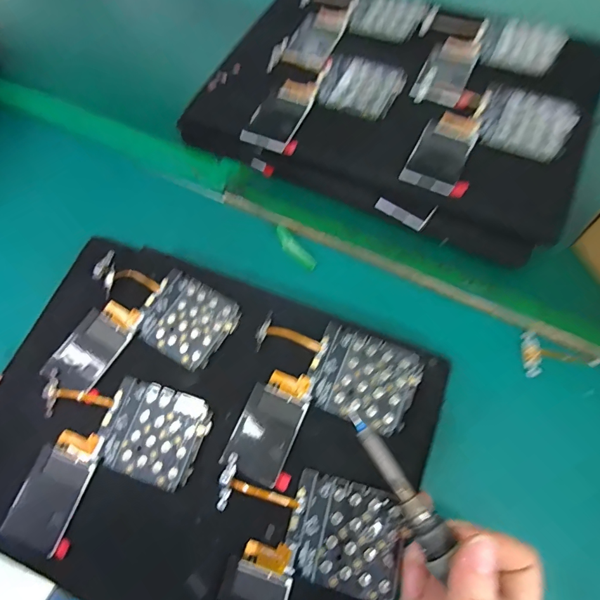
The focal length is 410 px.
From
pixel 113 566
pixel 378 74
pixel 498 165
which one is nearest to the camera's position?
pixel 113 566

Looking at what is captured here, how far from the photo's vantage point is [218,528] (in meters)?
0.279

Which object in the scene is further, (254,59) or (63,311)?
(254,59)

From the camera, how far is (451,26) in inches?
16.36

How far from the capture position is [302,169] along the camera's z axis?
0.369 meters

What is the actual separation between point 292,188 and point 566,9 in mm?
394

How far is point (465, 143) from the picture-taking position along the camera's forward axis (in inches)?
13.83

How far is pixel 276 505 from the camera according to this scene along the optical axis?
28.0 centimetres

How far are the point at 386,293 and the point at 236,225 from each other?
0.159 meters

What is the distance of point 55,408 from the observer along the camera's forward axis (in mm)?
312

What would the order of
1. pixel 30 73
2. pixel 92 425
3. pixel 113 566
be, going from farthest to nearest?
pixel 30 73, pixel 92 425, pixel 113 566

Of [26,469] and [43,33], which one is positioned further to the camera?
[43,33]

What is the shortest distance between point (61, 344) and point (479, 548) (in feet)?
1.048

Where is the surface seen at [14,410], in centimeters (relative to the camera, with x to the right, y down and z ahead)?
(-22.3, 8.6, 31.7)

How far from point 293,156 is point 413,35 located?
0.644ft

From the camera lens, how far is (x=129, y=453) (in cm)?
29.7

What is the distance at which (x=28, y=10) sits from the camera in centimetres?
66.6

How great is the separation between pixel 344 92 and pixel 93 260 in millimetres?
286

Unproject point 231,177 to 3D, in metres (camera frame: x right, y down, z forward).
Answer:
(-0.068, -0.122, 0.407)

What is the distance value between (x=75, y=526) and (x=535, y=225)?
40.5cm

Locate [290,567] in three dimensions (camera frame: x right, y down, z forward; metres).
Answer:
(-0.006, 0.173, 0.264)

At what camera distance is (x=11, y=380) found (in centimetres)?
32.7

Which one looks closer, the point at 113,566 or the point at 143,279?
the point at 113,566
